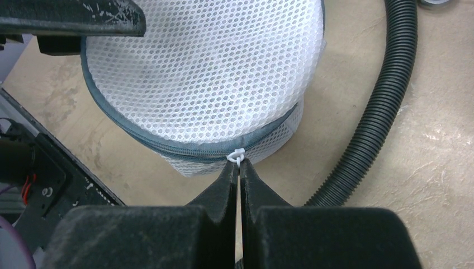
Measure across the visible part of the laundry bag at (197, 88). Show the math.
Physical size: about 13.5 cm
Opposite edges: (88, 88), (306, 88)
Size in the image = 306 - 88 = 218 px
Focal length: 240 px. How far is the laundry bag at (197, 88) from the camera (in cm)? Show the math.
Distance = focal length * physical size / size in the image = 240 * 13.5 / 218 = 14.9 cm
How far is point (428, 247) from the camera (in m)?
0.188
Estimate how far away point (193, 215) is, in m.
0.034
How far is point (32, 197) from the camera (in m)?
0.358
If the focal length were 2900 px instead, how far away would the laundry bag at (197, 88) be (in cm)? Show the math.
Distance = focal length * physical size / size in the image = 2900 * 13.5 / 218 = 179.6 cm
